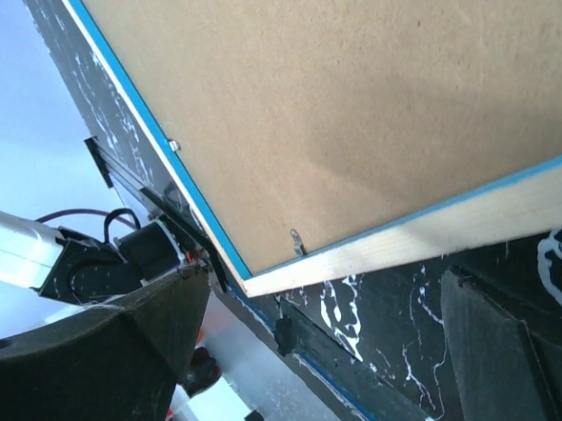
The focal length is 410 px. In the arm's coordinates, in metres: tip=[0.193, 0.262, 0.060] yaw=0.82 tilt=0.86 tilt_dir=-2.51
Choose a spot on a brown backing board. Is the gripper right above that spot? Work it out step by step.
Brown backing board: pixel (349, 104)
Going straight down, the gripper lands at: (387, 228)
Gap right in the image ≈ -0.027 m
Gap up in the image ≈ 0.043 m
Image right, in the arm's axes = (cos(yaw), sin(yaw)) = (cos(0.82), sin(0.82)) = (0.682, 0.731)
Image up, in the arm's axes = (-sin(yaw), cos(yaw)) = (-0.731, 0.682)
Move = gap right × image right + gap up × image up = -0.027 × (0.682, 0.731) + 0.043 × (-0.731, 0.682) = (-0.050, 0.010) m
New position = tip + move = (0.193, 0.262) + (-0.050, 0.010) = (0.143, 0.272) m
Distance to move = √((-0.050)² + 0.010²) = 0.051 m
Lined up (within 0.02 m)? 0.051 ≥ 0.02, so no
